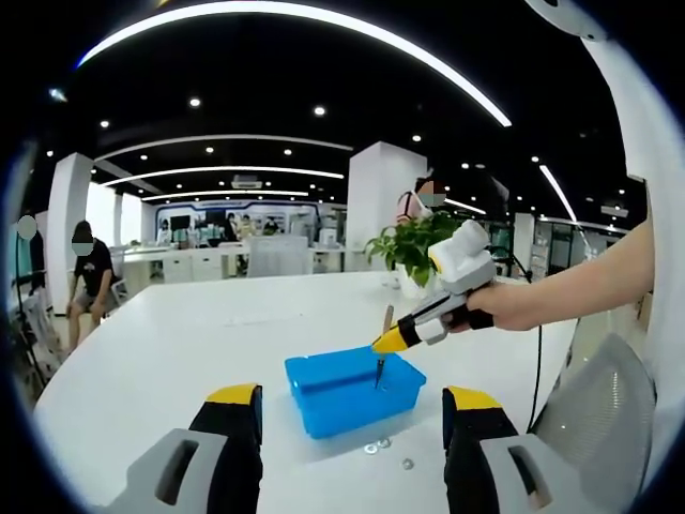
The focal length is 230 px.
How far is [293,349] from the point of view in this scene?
17.31 inches

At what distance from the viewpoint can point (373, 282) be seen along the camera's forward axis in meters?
1.095

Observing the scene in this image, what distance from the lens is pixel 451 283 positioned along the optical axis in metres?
0.243

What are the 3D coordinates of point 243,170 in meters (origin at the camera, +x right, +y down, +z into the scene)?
(-2.587, -2.504, 4.398)

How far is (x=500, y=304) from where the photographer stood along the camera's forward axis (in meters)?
0.215

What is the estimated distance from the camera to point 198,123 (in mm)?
2198

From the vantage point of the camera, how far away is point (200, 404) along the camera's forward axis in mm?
236

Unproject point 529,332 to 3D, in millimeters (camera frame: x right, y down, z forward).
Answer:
(519, 162, 509)

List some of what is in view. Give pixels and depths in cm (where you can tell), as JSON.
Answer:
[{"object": "tweezers", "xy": [380, 359]}, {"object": "container", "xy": [333, 397], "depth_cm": 30.0}]

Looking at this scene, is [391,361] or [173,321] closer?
[391,361]

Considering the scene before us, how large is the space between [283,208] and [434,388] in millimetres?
5253

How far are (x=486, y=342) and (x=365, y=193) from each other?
3399 millimetres

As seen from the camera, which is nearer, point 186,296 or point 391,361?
point 391,361

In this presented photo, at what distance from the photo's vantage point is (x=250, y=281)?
1008mm

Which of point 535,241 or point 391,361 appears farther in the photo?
point 535,241

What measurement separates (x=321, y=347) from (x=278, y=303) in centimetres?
33.0

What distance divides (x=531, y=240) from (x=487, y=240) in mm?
5433

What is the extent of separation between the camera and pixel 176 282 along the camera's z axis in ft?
6.958
